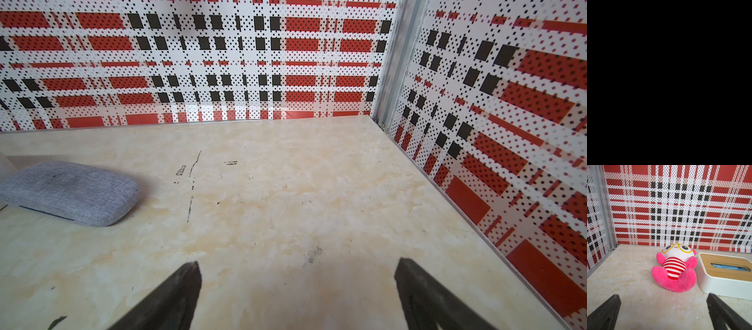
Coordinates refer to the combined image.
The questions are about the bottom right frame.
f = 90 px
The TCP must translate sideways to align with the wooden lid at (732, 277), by nineteen centimetres right.
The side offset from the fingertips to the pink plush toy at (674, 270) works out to three centimetres right.
